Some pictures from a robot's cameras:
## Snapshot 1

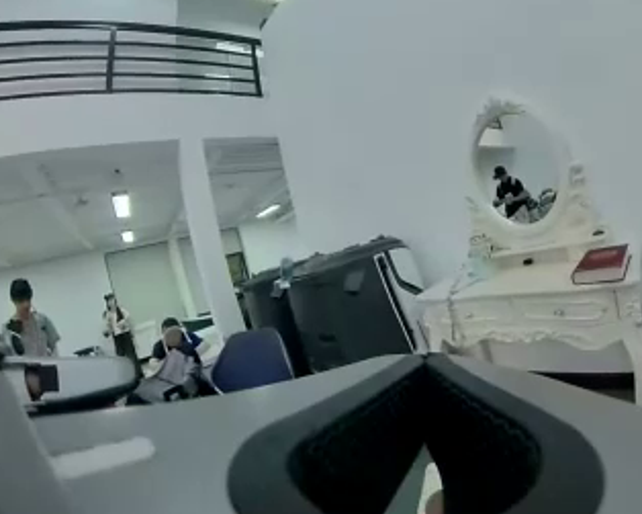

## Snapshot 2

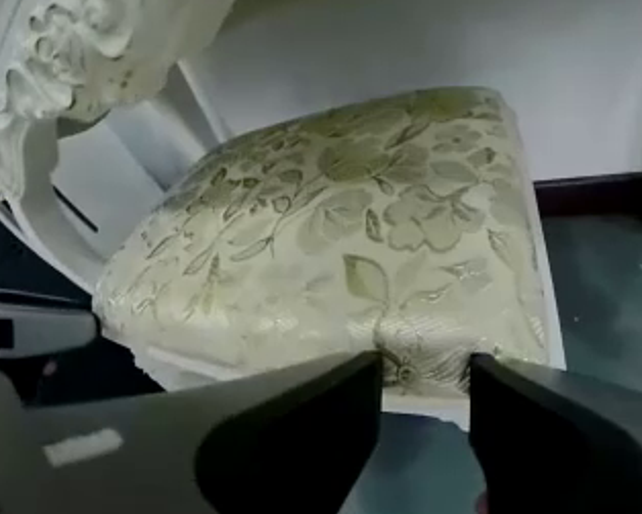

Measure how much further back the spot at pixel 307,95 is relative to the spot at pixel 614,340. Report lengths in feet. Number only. 0.7
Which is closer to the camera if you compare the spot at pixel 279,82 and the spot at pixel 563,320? spot at pixel 563,320
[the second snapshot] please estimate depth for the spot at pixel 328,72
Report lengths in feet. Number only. 1.7
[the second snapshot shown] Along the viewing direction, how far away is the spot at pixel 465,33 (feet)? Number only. 1.1
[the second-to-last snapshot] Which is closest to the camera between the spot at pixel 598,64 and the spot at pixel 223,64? spot at pixel 598,64
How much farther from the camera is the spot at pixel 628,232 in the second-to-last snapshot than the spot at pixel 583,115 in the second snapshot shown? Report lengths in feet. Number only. 1.7
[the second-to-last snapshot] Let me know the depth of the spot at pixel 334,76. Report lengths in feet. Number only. 7.0
